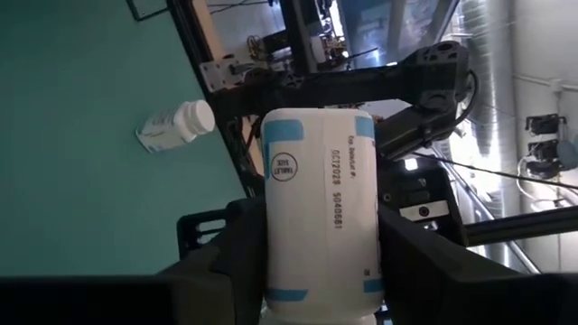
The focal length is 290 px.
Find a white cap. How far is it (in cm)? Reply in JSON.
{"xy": [200, 117], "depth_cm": 34.5}
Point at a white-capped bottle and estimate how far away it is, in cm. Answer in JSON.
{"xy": [173, 126], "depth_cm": 33.9}
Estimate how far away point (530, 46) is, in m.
2.44
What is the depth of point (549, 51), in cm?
229.4
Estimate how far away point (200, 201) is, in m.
0.45
